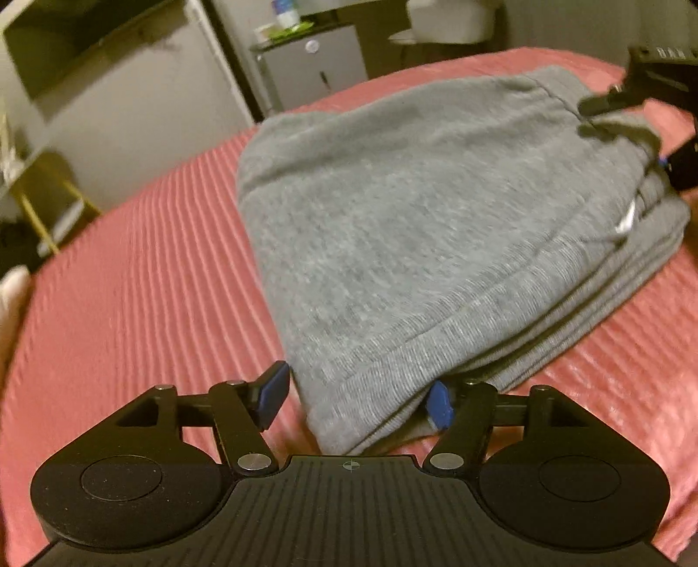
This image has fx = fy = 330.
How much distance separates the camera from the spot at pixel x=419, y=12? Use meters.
0.932 meters
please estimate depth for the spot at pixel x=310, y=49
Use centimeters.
105.1 centimeters
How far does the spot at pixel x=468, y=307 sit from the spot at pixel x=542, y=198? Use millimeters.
98 millimeters
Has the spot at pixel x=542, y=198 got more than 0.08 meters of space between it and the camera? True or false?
True
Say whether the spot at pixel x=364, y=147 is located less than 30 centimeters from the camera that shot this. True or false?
True
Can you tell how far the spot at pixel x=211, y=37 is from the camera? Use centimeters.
97.4 centimeters
